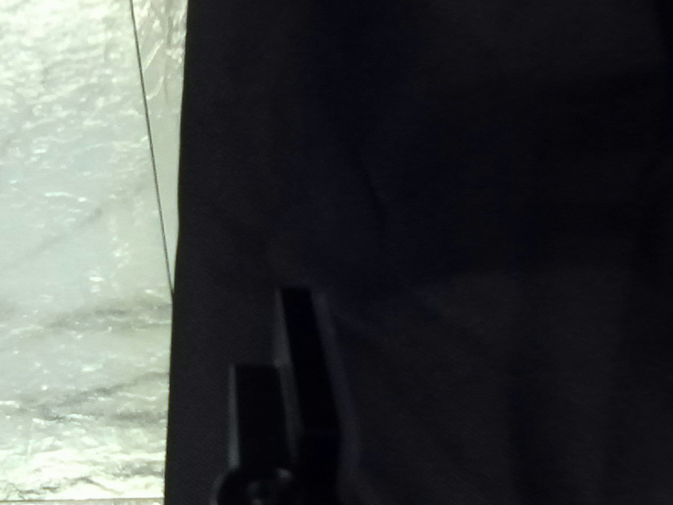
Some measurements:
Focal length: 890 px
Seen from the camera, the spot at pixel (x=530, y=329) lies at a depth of 179 millimeters.
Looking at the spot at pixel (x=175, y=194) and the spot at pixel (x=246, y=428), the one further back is the spot at pixel (x=175, y=194).
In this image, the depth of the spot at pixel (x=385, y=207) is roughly 184 millimeters.
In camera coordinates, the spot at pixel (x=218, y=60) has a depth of 193 millimeters.
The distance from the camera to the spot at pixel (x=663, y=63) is 177 millimeters.
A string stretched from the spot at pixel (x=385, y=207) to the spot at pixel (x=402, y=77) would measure 25 millimeters.
